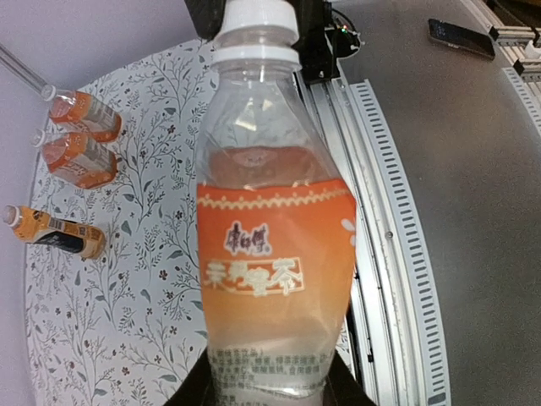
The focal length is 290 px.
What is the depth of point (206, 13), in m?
0.079
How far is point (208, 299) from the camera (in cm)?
6.0
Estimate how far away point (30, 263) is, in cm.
52.1
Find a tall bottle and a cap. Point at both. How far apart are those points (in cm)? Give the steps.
Tall bottle: at (276, 205), depth ≈ 6.1 cm
Cap: at (243, 14), depth ≈ 7.6 cm
Gap across the image ≈ 5.9 cm
Depth gap = 7.6 - 6.1 = 1.5 cm
Distance = √(gap across the image² + depth gap²) = √(5.9² + 1.5²) = 6.1 cm
